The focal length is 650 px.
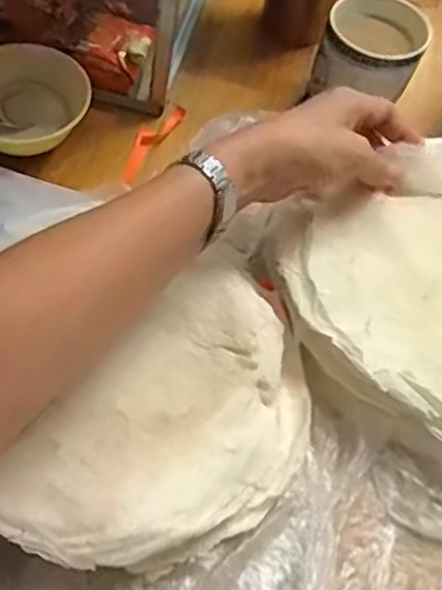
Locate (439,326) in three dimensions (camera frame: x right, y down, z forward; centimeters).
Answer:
(14.1, 1.8, 45.6)

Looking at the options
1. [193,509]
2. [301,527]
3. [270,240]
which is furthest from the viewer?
[270,240]

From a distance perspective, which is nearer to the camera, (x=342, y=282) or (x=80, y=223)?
(x=80, y=223)

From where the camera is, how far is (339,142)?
0.43 meters

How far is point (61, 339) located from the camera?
335 millimetres

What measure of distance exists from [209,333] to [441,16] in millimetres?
528

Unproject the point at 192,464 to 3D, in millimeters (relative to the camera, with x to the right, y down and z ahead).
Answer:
(-19, 101, 404)

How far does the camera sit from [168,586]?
1.303 feet

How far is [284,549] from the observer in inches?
16.61

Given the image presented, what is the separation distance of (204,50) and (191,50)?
0.01 m

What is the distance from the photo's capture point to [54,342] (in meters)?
0.33

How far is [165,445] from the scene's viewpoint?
40.6 centimetres

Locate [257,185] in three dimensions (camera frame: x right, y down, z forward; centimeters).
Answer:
(2.3, -7.3, 42.5)

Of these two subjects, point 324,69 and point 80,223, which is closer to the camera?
point 80,223

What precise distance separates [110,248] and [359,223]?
214 millimetres

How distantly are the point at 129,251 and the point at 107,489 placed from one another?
137 millimetres

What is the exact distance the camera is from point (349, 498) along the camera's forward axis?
439 millimetres

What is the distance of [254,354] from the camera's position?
447mm

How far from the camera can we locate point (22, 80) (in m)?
0.54

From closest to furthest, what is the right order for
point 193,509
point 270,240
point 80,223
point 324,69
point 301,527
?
1. point 80,223
2. point 193,509
3. point 301,527
4. point 270,240
5. point 324,69

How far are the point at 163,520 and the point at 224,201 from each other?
0.19m

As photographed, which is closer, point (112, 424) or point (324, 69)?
point (112, 424)
